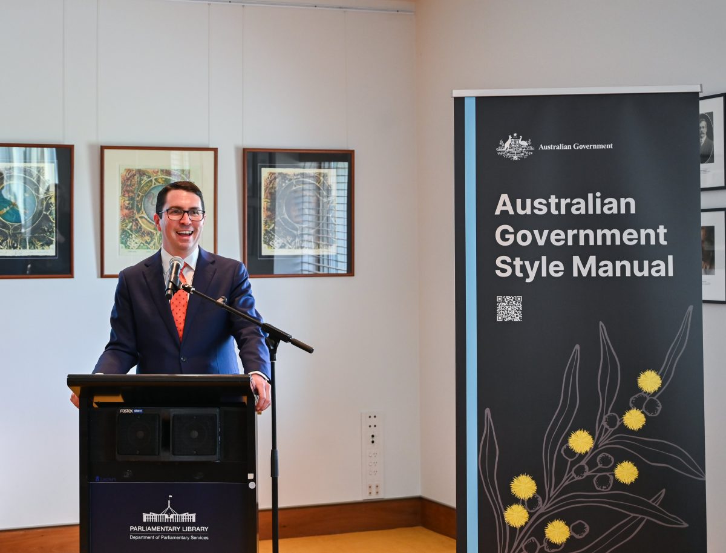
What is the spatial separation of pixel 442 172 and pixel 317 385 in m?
1.42

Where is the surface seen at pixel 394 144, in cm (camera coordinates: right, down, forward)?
(19, -79, 425)

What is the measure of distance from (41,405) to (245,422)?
2228mm

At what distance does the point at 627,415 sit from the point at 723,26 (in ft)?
5.62

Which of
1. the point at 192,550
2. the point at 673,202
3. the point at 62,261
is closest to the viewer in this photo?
the point at 192,550

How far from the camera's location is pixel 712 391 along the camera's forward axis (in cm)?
309

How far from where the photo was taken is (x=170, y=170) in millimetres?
3914

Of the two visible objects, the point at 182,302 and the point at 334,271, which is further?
the point at 334,271

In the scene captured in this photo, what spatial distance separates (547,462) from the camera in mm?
2654

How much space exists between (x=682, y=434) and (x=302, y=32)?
2.92 metres

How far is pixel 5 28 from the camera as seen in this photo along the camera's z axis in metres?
3.75

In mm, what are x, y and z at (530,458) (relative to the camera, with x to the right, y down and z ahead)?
(625, 682, 2656)

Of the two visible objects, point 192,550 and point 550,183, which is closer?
point 192,550

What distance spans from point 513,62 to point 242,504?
2.75 metres

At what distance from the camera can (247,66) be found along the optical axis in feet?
13.3

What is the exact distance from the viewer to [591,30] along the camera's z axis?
3461mm

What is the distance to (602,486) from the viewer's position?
8.63 ft

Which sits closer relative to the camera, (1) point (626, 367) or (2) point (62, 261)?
(1) point (626, 367)

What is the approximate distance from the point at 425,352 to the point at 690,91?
2136 millimetres

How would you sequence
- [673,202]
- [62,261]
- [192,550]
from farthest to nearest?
1. [62,261]
2. [673,202]
3. [192,550]

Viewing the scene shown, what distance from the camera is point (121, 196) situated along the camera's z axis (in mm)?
3867

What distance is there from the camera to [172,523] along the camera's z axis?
2.01 m

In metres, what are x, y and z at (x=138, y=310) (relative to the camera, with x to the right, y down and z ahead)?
(-0.84, 0.13, 2.65)
